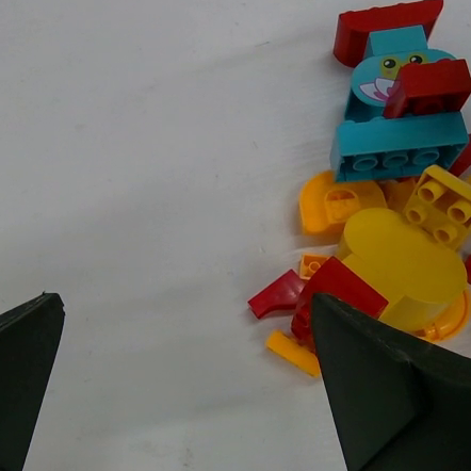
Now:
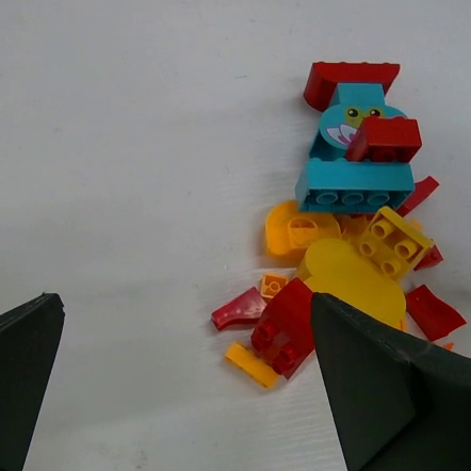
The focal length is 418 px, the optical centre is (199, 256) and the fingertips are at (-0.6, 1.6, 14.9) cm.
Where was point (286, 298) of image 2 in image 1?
[322, 280]
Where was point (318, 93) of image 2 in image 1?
[348, 47]
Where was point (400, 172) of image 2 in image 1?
[449, 123]
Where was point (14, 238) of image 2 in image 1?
[49, 244]
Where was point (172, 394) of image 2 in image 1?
[214, 390]
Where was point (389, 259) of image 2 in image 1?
[442, 225]
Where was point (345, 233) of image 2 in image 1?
[391, 201]
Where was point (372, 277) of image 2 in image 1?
[423, 248]
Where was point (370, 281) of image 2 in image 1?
[420, 253]
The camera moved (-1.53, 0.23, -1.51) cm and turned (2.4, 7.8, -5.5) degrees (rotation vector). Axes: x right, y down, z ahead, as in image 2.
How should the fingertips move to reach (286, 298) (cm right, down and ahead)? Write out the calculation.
Match in image 1: (322, 280)
Lens distortion: small
Corrected for the turn = (322, 280) rotated by (-2.4, -7.8, 5.5) degrees = (259, 305)
Shift in x = 259 - 286 = -27 px
Pixels from centre = 259 - 199 = 60 px
Depth = (focal length * move right - pixels from centre * move ahead) / shift = (418 * (-1.53) - 60 * (-1.51)) / (-27) = (-639.54 - (-90.6)) / (-27) = -548.94 / (-27) = 20.3 cm
Right of the camera = (x - centre x) * depth / focal length = (286 - 199) * 20.3 / 418 = 4.2 cm
Down from the camera = (y - centre y) * depth / focal length = (298 - 256) * 20.3 / 418 = 2.0 cm
From the fingertips = (right, down, depth) - fingertips = (4.2, 2.0, 20.3) - (-0.6, 1.6, 14.9) = (4.8, 0.4, 5.4) cm
Would the fingertips close on that exact spot? no
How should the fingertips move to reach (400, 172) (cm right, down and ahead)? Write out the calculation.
Match in image 1: (449, 123)
Lens distortion: small
Corrected for the turn = (449, 123) rotated by (-2.4, -7.8, 5.5) degrees = (385, 170)
Shift in x = 385 - 400 = -15 px
Pixels from centre = 385 - 199 = 186 px
Depth = (focal length * move right - pixels from centre * move ahead) / shift = (418 * (-1.53) - 186 * (-1.51)) / (-15) = (-639.54 - (-280.86)) / (-15) = -358.68 / (-15) = 23.9 cm
Right of the camera = (x - centre x) * depth / focal length = (400 - 199) * 23.9 / 418 = 11.5 cm
Down from the camera = (y - centre y) * depth / focal length = (172 - 256) * 23.9 / 418 = -4.8 cm
From the fingertips = (right, down, depth) - fingertips = (11.5, -4.8, 23.9) - (-0.6, 1.6, 14.9) = (12.1, -6.4, 9.0) cm
Would the fingertips close on that exact spot? no
